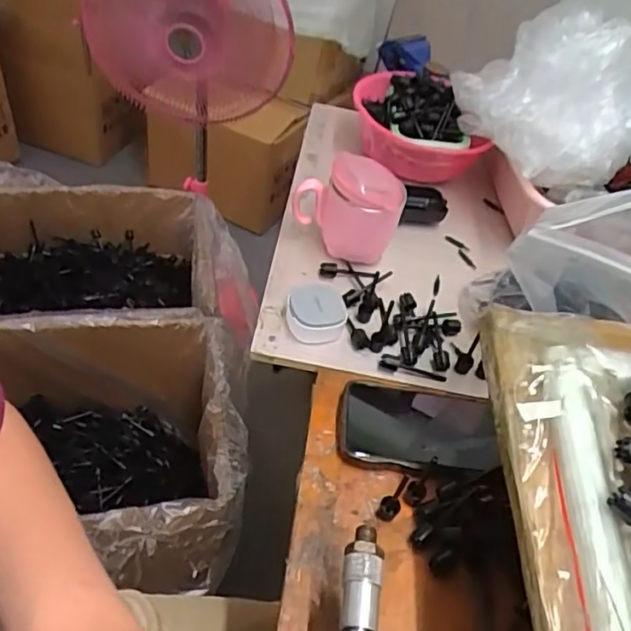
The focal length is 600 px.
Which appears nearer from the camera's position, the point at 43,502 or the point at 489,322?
the point at 43,502

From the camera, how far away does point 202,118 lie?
3.593 feet

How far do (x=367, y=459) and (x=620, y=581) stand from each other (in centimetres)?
21.7

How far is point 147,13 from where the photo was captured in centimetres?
100.0

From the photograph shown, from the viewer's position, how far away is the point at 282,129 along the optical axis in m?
1.533

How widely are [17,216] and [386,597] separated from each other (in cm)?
99.5

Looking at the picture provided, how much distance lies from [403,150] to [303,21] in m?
1.204

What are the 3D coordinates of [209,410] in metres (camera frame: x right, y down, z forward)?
(-0.142, 0.128, 0.804)

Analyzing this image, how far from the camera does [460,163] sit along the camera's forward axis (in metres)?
0.718

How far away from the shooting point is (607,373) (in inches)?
14.88

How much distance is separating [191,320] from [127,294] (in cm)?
20.0

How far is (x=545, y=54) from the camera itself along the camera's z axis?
23.91 inches

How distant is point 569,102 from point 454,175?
0.557ft

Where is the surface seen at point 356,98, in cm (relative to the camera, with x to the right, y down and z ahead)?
(5.1, -27.5, 75.8)

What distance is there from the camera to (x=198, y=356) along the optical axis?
92.3 cm

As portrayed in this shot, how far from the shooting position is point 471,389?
56.0 cm

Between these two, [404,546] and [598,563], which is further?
[404,546]

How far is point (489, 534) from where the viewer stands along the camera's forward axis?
43.9cm

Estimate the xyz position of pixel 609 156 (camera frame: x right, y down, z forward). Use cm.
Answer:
(29.4, -15.9, 60.0)

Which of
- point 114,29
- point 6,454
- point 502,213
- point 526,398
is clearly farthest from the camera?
point 114,29

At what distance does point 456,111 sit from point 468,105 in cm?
1.9

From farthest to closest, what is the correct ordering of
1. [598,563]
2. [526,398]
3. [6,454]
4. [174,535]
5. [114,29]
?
1. [114,29]
2. [174,535]
3. [526,398]
4. [6,454]
5. [598,563]

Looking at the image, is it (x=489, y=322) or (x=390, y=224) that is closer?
(x=489, y=322)
